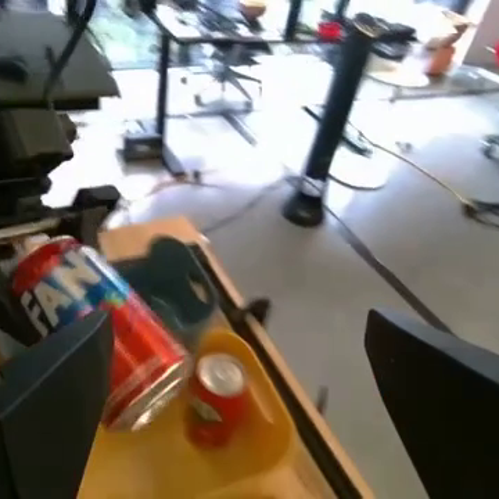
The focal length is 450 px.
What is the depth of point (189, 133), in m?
3.02
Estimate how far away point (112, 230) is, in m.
0.86
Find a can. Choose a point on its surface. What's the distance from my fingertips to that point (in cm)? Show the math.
Where the fingertips would meet: at (248, 326), depth ≈ 10.9 cm
Can: at (218, 386), depth ≈ 49.3 cm
Forward = object depth − fingertip depth = 49.3 − 10.9 = 38.4 cm
Right of the fingertips ≈ 0.4 cm
Down from the fingertips ≈ 13.1 cm
Total distance = √(forward² + right² + down²) = √(38.4² + 0.4² + 13.1²) = 40.6 cm
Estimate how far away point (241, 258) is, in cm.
215.1
